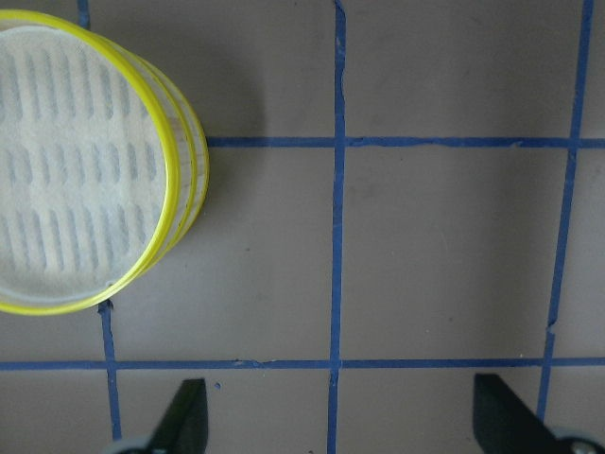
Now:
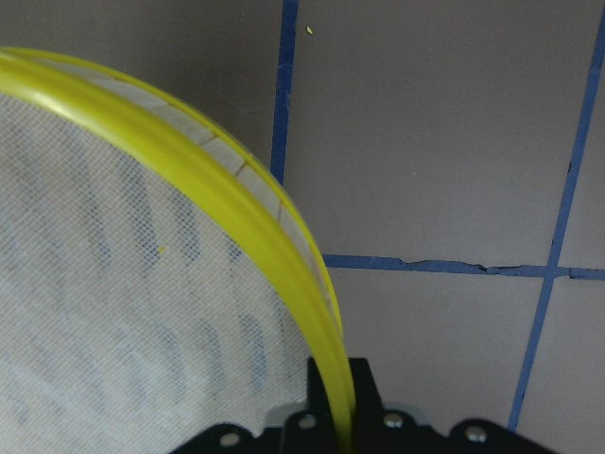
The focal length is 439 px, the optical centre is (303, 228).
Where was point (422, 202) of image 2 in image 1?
out of view
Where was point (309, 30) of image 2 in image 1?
out of view
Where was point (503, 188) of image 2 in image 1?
out of view
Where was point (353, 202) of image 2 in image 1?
out of view
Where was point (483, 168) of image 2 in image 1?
out of view
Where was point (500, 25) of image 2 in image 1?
out of view
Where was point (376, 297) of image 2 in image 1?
out of view
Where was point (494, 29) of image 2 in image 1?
out of view
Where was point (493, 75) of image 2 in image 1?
out of view
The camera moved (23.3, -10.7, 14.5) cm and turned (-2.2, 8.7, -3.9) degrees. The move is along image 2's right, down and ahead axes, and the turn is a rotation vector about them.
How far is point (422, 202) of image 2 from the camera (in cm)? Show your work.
Same point in image 1: out of view, so can't triangulate
Depth ≈ 33.2 cm
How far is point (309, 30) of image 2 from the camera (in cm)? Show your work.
Same point in image 1: out of view, so can't triangulate
Depth ≈ 29.1 cm
